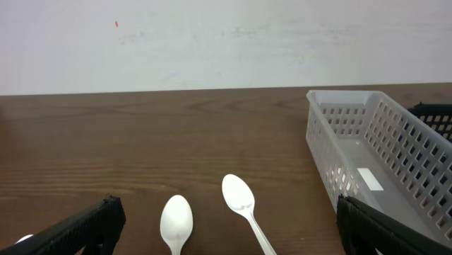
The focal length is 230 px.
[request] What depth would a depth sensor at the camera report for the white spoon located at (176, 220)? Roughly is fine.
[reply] The depth is 0.27 meters.
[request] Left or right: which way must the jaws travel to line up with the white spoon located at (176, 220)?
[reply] Easy: left.
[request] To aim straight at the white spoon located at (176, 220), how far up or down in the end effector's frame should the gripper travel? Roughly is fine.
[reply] 0.15 meters down relative to the gripper axis.
